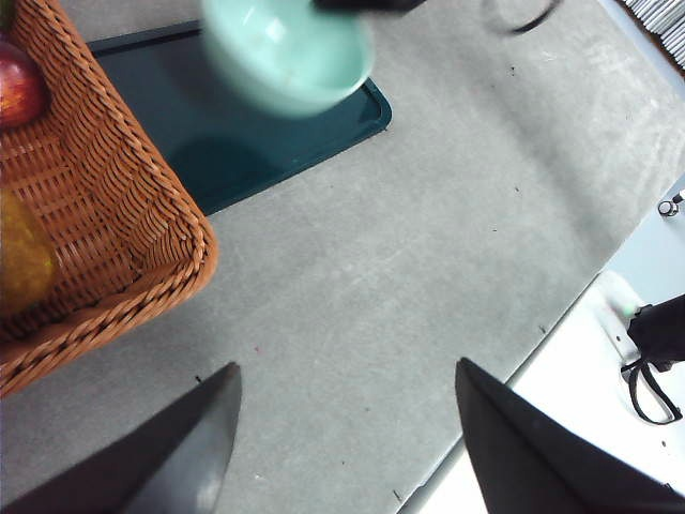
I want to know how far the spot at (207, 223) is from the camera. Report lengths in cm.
30 cm
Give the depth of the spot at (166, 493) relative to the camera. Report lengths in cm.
8 cm
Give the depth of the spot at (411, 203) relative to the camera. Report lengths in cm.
46 cm
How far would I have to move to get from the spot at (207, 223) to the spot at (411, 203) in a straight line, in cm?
22 cm
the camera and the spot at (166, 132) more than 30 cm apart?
Yes
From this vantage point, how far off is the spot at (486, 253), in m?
0.48 m
